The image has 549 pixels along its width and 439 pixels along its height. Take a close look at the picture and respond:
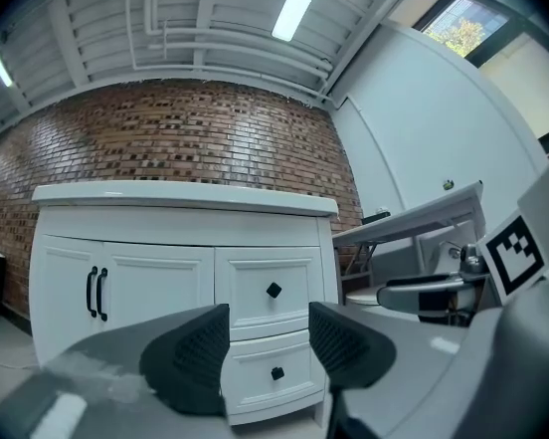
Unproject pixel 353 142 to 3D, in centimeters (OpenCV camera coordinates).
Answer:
(75.3, -72.8, 126.5)

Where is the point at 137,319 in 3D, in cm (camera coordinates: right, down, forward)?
(-29.7, 21.8, 21.5)

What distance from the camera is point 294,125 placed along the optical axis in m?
1.216

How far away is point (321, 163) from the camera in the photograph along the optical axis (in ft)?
3.817

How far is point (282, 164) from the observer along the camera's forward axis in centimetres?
102.4

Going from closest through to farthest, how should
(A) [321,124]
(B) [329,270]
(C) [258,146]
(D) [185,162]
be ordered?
1. (B) [329,270]
2. (D) [185,162]
3. (C) [258,146]
4. (A) [321,124]

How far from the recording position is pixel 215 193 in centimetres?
32.9

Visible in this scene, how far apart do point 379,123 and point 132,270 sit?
5.510 ft

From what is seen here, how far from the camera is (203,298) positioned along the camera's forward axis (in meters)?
0.282

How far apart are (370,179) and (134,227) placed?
145.1cm

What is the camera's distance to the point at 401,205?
0.887 m

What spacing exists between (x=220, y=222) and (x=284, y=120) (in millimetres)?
1241

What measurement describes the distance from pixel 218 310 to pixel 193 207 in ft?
1.037

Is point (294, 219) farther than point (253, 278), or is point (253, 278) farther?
point (294, 219)

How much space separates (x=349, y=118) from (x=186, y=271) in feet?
5.835

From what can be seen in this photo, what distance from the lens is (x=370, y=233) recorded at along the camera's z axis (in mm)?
583

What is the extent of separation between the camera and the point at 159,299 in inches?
9.80

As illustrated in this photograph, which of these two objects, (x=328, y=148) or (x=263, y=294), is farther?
(x=328, y=148)

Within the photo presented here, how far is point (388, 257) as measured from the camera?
91.5 cm

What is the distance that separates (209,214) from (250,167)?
66.9cm

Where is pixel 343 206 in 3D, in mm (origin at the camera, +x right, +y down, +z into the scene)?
(532, -101, 1106)

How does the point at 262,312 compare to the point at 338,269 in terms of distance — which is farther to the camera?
the point at 338,269

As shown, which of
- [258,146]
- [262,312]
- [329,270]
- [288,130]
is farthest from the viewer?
[288,130]
